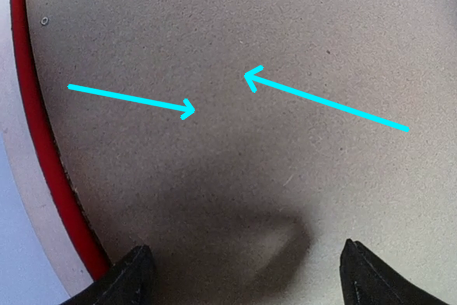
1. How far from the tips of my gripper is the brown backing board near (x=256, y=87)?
Roughly 7.4 centimetres.
